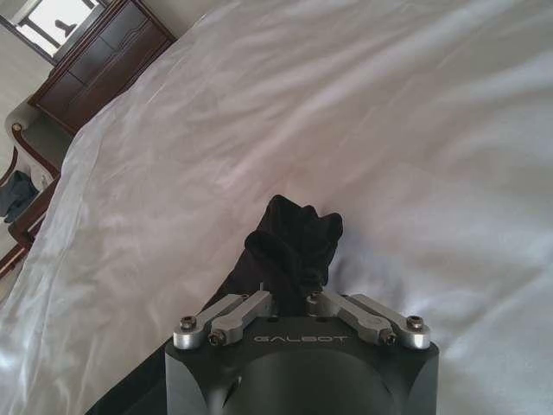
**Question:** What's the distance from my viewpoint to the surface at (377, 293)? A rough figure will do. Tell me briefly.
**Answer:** Roughly 215 millimetres.

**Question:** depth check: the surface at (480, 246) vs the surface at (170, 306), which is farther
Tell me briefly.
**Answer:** the surface at (170, 306)

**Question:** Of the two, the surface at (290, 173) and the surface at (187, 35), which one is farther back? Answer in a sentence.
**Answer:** The surface at (187, 35) is farther.

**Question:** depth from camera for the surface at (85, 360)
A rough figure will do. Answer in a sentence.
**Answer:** That's 392 millimetres.

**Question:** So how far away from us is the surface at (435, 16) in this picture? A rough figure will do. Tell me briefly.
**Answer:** Around 342 millimetres.

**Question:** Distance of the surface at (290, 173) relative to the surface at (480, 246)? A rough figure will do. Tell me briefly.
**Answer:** About 203 millimetres apart.

